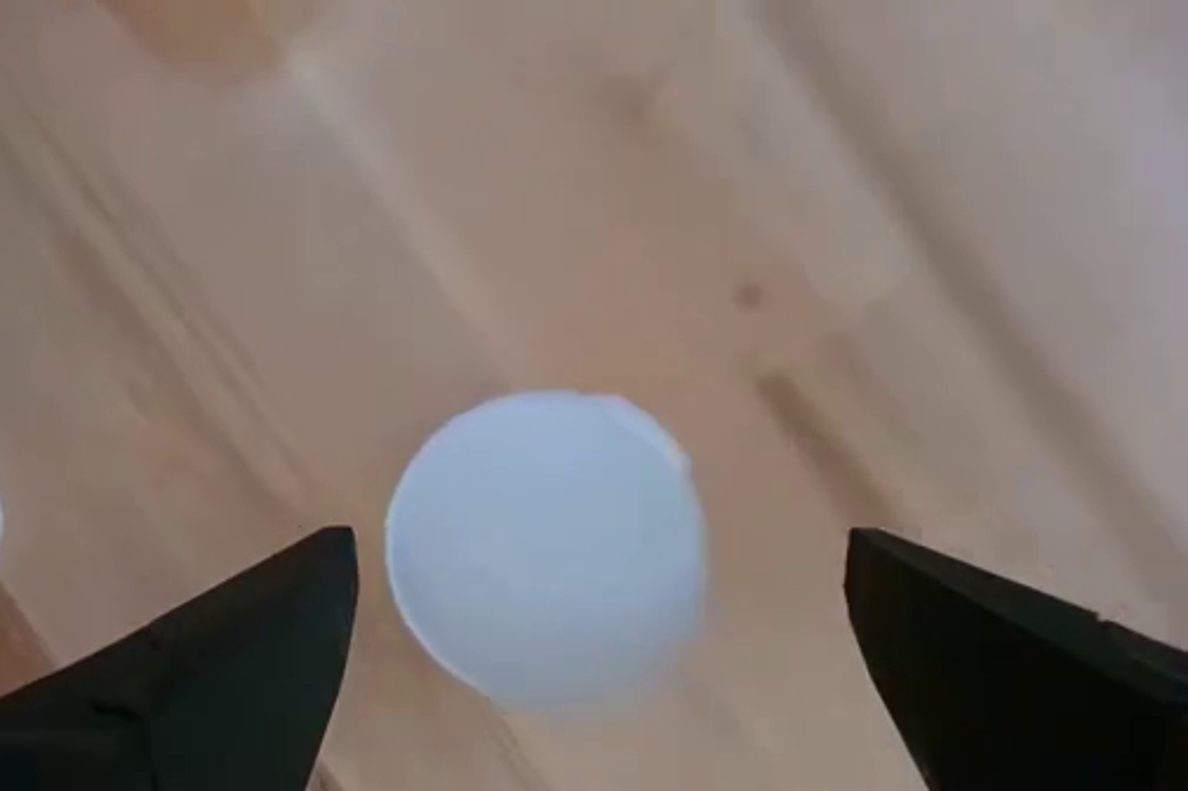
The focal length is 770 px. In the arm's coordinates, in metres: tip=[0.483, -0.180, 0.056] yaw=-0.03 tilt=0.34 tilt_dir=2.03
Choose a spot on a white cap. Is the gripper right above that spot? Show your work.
White cap: at (544, 521)
Where the gripper would land: (612, 555)
Error right in the picture ≈ -0.008 m
Error up in the picture ≈ 0.006 m
Picture right, in the arm's axes = (cos(yaw), sin(yaw)) = (cos(-0.03), sin(-0.03)) = (1.000, -0.030)
Picture up, in the arm's axes = (-sin(yaw), cos(yaw)) = (0.030, 1.000)
Move = error right * picture right + error up * picture up = -0.008 * (1.000, -0.030) + 0.006 * (0.030, 1.000) = (-0.008, 0.006) m
New position = tip + move = (0.483, -0.180) + (-0.008, 0.006) = (0.475, -0.174) m
Length of the move = sqrt((-0.008)^2 + 0.006^2) = 0.010 m
Lined up (within 0.02 m)? 0.010 < 0.02, so yes
